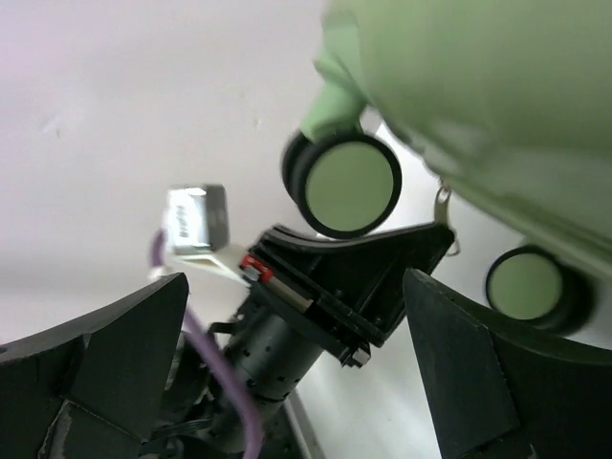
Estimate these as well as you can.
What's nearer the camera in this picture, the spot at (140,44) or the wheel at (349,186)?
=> The wheel at (349,186).
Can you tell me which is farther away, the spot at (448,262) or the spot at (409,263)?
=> The spot at (448,262).
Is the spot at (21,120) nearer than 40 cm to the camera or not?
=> No.
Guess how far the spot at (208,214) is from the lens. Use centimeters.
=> 22.9 cm.
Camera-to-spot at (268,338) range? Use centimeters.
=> 23.2 cm.
